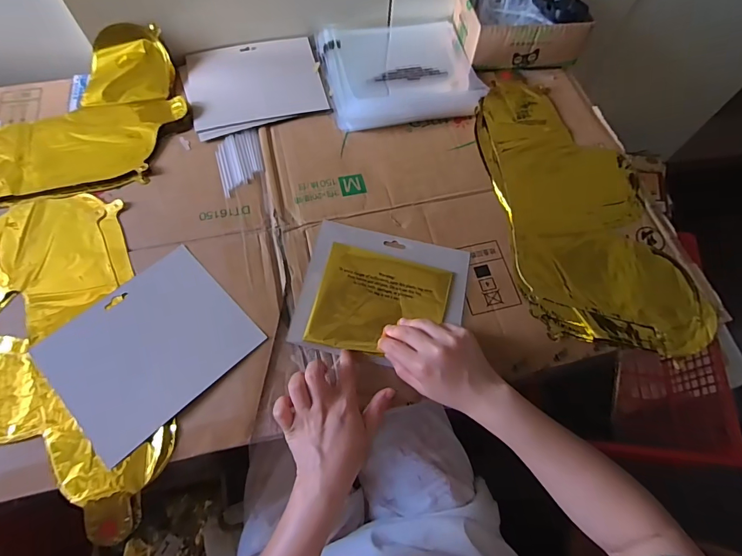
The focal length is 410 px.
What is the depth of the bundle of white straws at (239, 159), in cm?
56.5
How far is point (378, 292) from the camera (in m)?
0.485
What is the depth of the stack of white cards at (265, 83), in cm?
62.3
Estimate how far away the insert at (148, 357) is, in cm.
45.7
